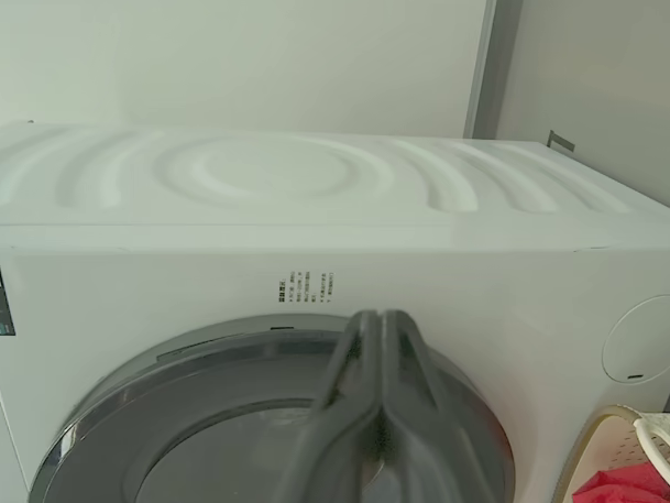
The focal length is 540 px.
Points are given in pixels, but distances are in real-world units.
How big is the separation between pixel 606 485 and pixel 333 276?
0.33 m

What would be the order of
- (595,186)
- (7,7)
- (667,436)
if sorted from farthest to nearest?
(7,7), (595,186), (667,436)

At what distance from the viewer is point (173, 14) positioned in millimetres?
903

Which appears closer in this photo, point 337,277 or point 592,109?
point 337,277

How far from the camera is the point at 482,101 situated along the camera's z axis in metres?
1.02

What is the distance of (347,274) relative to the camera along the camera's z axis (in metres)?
0.44

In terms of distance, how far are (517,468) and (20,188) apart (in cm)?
54.5

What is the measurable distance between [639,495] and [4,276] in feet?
1.84

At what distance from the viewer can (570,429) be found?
51.1cm

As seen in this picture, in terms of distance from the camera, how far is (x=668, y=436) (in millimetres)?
414

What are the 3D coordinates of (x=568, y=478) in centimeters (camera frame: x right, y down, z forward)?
(24.0, 23.3, 52.2)

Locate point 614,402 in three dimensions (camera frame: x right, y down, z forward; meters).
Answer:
(0.274, 0.147, 0.503)

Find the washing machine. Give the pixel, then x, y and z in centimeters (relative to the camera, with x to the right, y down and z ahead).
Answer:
(273, 190), at (-6.0, -5.7, 54.2)

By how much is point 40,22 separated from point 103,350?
0.68 m

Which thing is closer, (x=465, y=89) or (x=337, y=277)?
(x=337, y=277)

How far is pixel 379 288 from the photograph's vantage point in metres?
0.45

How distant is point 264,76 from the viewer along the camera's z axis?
947 millimetres

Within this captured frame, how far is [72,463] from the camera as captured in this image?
0.43 meters
